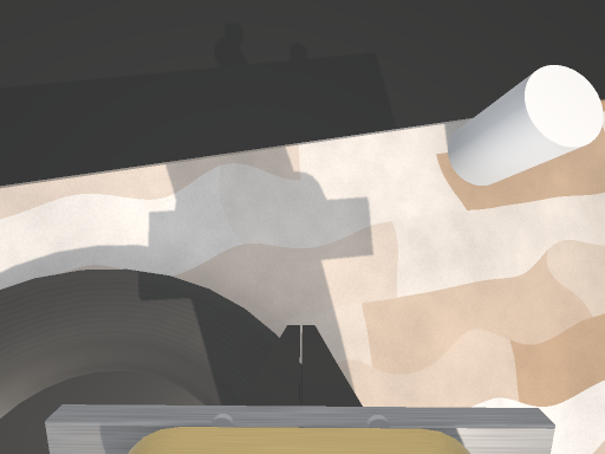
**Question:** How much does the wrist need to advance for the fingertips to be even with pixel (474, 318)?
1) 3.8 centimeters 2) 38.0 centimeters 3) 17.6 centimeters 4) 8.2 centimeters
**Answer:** 1)

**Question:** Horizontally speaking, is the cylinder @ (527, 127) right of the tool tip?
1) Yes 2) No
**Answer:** 1)

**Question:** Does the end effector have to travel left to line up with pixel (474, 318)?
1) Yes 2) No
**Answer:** 2)

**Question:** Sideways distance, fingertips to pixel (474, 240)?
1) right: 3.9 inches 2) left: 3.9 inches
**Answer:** 1)

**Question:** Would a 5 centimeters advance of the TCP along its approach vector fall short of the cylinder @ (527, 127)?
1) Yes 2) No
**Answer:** 2)

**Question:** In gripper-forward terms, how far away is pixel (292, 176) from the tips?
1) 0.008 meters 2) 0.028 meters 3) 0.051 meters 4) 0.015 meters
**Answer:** 3)

